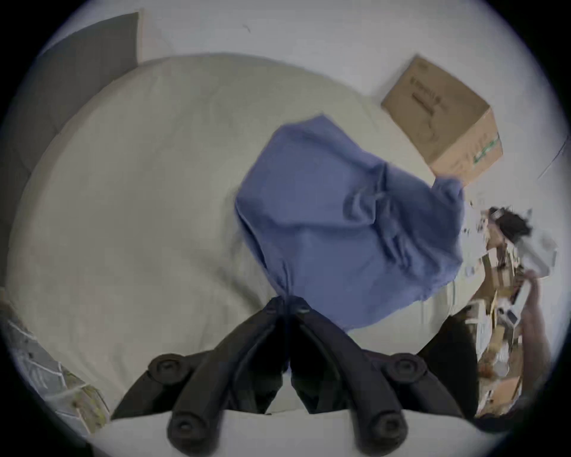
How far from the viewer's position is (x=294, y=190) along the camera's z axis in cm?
21.4

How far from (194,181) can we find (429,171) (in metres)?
0.956

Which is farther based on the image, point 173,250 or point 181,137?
point 181,137

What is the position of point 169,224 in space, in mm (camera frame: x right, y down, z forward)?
(-119, -5, 146)

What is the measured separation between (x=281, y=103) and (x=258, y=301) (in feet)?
1.314

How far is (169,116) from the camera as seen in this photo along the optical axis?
0.204 metres

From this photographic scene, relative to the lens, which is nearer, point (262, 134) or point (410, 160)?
point (262, 134)

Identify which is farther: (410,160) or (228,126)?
(410,160)

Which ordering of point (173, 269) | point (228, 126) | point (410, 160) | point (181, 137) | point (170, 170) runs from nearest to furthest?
point (173, 269), point (170, 170), point (181, 137), point (228, 126), point (410, 160)

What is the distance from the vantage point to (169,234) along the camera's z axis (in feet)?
0.469

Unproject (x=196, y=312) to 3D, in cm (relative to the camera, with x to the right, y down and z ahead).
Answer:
(-8.1, 7.5, 12.8)

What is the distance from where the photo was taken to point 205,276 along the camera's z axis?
5.65 inches

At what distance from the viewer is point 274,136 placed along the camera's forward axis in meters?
0.250

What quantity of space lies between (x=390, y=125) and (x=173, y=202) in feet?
3.345

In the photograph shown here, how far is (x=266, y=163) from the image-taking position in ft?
0.722

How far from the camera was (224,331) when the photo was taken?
5.14 inches

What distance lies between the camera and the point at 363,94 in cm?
78.5

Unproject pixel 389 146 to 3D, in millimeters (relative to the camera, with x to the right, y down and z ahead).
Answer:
(349, -279, 460)

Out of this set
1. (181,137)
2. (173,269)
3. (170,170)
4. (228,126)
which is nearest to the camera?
(173,269)

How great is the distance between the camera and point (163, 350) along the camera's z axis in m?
0.100

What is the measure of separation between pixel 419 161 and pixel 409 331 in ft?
2.571

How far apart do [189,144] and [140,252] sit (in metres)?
0.157

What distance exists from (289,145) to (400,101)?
3.368 ft
